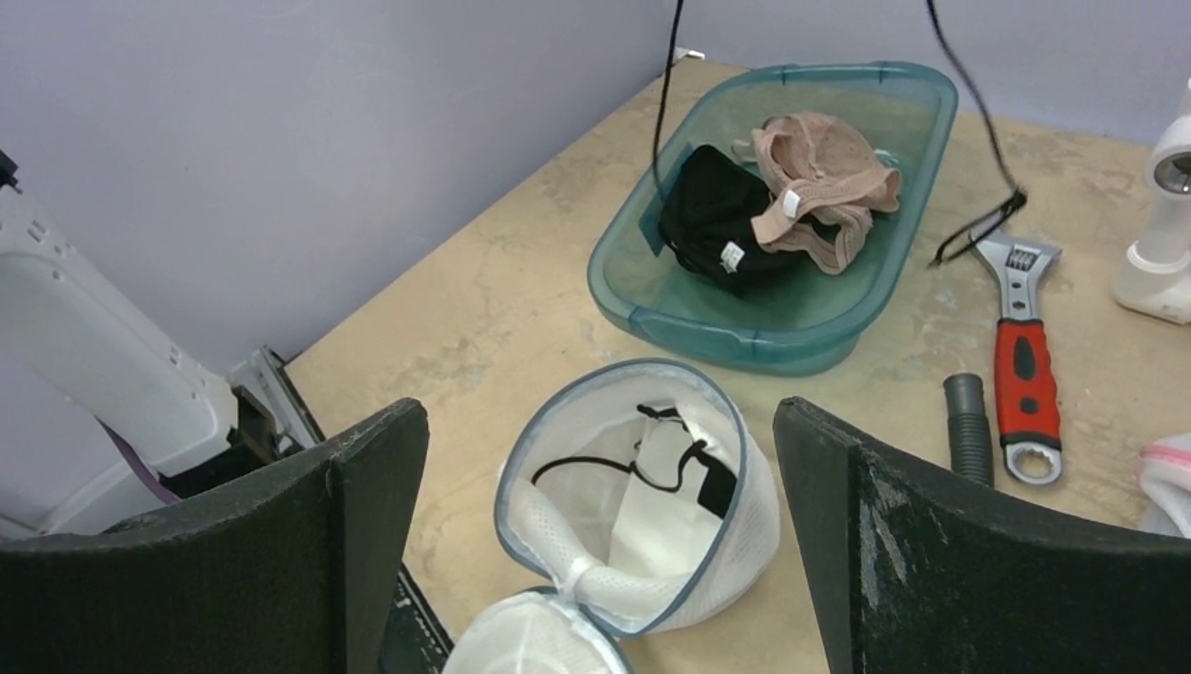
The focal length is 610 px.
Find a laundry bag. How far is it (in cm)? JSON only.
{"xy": [638, 513], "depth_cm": 44.5}
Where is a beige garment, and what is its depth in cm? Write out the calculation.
Location: (829, 181)
Opposite edges: (753, 132), (863, 242)
Apparent span = √((863 − 753)² + (242 − 132)²) = 156 px
Actual span ≈ 14.4 cm
Distance from the camera = focal length × actual span ÷ apparent span = 610 × 14.4 ÷ 156 = 56.3 cm
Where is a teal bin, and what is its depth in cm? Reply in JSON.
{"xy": [812, 305], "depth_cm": 53.5}
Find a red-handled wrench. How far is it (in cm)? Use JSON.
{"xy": [1018, 259], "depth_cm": 48.3}
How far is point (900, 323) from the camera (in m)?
0.49
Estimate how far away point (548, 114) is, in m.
0.86
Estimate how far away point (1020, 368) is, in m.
0.42
